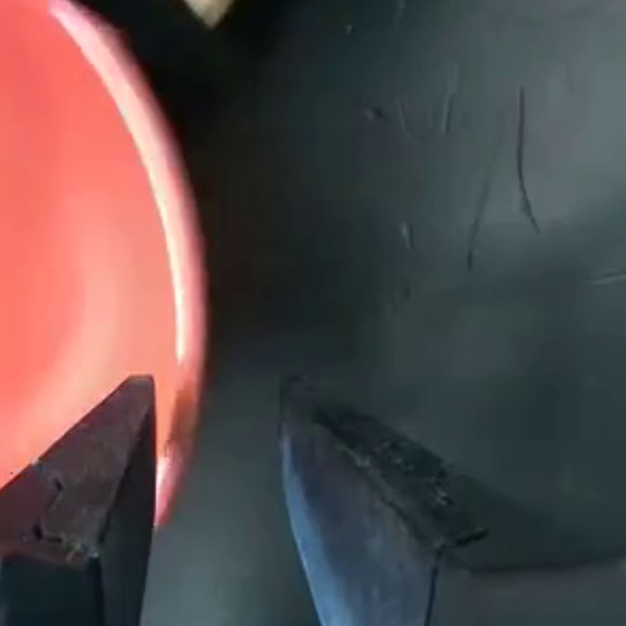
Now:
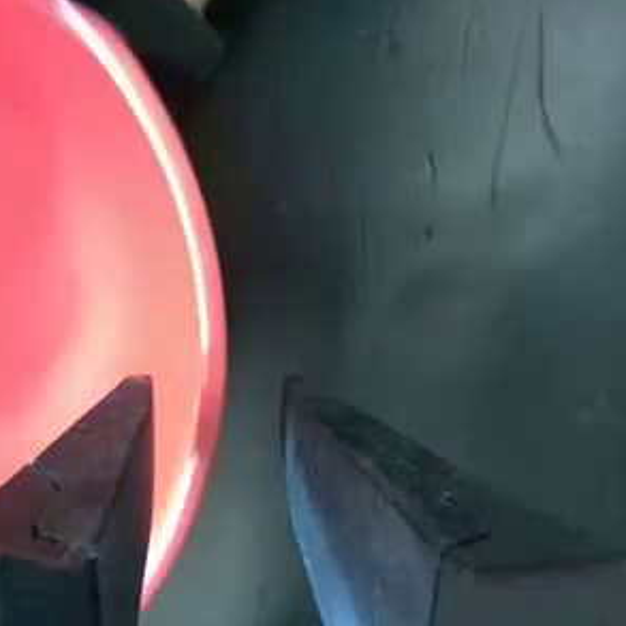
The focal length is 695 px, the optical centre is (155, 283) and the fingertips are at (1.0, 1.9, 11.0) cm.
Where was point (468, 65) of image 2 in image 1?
[451, 139]
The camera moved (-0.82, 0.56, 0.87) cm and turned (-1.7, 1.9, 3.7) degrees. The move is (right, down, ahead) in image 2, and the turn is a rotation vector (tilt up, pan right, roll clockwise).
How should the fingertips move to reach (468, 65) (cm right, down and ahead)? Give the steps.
In image 1: (451, 139)
Lens distortion: small
Corrected for the turn = (451, 139) rotated by (1.7, -1.9, -3.7) degrees = (416, 101)
Shift in x = 416 - 468 = -52 px
Pixels from centre = 416 - 155 = 261 px
Depth = (focal length * move right - pixels from centre * move ahead) / shift = (695 * (-0.82) - 261 * 0.87) / (-52) = (-569.9 - 227.07) / (-52) = -796.97 / (-52) = 15.3 cm
Right of the camera = (x - centre x) * depth / focal length = (468 - 155) * 15.3 / 695 = 6.9 cm
Down from the camera = (y - centre y) * depth / focal length = (65 - 283) * 15.3 / 695 = -4.8 cm
From the fingertips = (right, down, depth) - fingertips = (6.9, -4.8, 15.3) - (1.0, 1.9, 11.0) = (5.9, -6.7, 4.3) cm
Between the fingers? no
